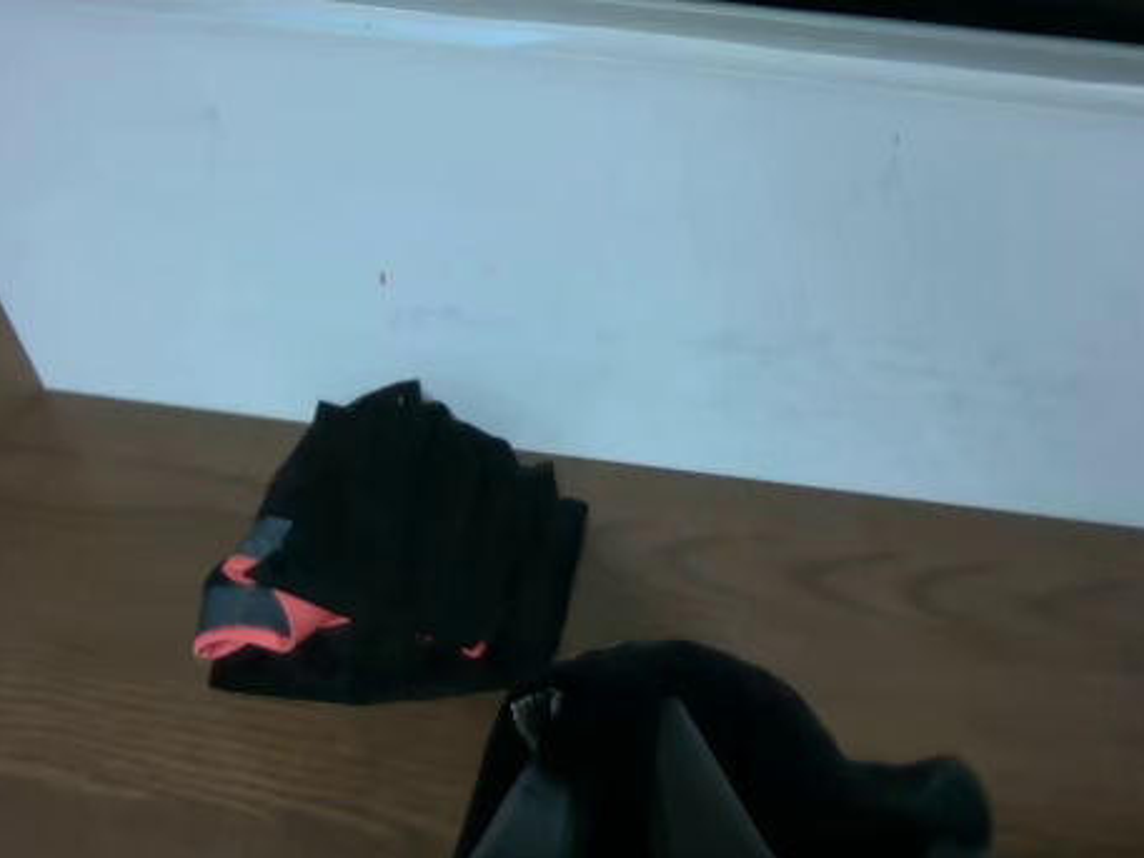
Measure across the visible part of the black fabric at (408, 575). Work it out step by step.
True size ~ 20.8 cm
Edges: (370, 702), (455, 422)
Size in pixels = sqrt((455 - 370)**2 + (702 - 422)**2) = 293 px
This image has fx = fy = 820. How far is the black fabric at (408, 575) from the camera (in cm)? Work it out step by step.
Depth = focal length * true size / size in pixels = 820 * 20.8 / 293 = 58.2 cm
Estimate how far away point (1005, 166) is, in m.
0.529
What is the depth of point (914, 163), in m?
0.536
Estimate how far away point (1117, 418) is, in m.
0.653
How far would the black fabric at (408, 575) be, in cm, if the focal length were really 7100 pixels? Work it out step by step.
Depth = focal length * true size / size in pixels = 7100 * 20.8 / 293 = 504.0 cm
